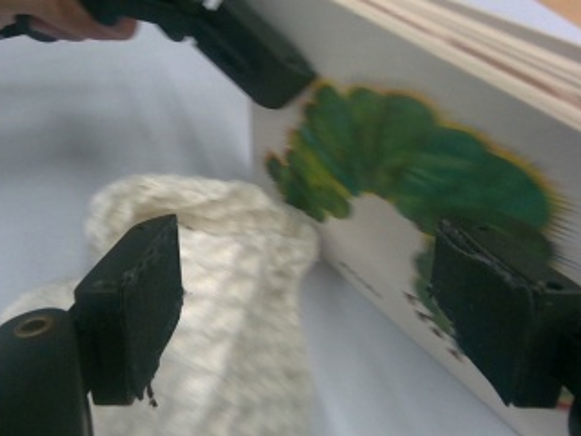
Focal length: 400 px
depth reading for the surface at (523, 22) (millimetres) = 346
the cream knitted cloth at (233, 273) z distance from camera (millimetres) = 130
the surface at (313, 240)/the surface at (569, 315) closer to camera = surface at (569, 315)
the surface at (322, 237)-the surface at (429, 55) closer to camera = surface at (429, 55)
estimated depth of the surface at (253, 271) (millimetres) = 135
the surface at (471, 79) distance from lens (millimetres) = 96
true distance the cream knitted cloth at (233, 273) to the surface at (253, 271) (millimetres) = 8
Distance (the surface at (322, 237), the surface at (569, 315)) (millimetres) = 135
